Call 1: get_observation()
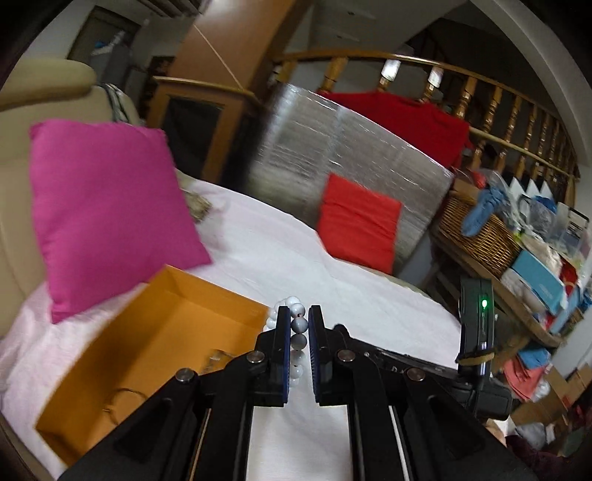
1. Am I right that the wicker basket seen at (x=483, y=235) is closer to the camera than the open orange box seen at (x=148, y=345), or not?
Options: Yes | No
No
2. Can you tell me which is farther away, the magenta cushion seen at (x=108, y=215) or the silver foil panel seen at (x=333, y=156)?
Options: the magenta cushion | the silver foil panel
the silver foil panel
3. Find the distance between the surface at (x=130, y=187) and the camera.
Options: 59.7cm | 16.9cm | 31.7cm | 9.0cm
31.7cm
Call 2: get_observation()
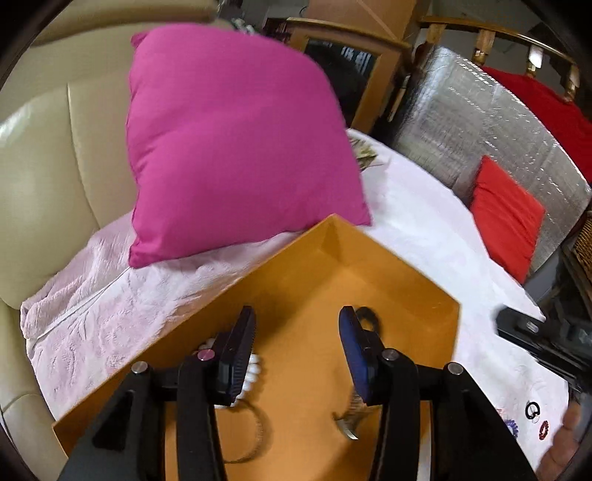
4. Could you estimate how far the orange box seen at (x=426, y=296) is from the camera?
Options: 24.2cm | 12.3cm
24.2cm
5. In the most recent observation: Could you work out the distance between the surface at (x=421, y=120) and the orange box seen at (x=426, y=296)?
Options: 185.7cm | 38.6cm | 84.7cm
84.7cm
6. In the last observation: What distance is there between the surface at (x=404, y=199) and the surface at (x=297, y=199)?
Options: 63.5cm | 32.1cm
32.1cm
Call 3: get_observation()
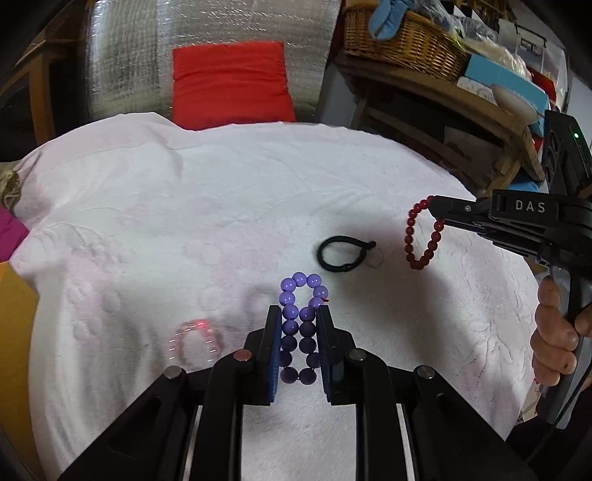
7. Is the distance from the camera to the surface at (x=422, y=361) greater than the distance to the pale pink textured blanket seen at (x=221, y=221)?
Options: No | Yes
No
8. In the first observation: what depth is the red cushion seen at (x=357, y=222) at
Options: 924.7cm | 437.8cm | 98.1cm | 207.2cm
98.1cm
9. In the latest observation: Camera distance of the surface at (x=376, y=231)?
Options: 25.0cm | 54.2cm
25.0cm
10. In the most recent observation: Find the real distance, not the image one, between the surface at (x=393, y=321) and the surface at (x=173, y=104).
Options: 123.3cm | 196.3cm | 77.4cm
77.4cm
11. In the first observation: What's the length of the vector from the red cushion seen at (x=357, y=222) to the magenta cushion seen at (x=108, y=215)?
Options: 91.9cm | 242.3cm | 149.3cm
91.9cm
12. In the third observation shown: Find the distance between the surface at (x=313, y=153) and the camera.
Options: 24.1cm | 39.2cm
39.2cm
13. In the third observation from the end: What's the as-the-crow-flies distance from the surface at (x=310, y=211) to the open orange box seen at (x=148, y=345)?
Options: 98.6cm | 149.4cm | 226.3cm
98.6cm
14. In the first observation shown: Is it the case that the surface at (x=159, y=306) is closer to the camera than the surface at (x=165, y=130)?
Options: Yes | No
Yes
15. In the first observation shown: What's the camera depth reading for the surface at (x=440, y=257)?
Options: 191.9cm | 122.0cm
122.0cm
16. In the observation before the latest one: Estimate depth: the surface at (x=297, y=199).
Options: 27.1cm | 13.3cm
27.1cm
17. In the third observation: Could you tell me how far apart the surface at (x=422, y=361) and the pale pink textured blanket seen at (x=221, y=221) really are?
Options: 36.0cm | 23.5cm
23.5cm
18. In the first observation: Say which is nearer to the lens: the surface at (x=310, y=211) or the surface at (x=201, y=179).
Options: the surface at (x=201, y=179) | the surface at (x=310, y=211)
the surface at (x=201, y=179)
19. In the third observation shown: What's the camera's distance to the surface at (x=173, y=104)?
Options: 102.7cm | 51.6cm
51.6cm
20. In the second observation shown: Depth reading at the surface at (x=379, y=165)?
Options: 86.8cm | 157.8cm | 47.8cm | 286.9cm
47.8cm
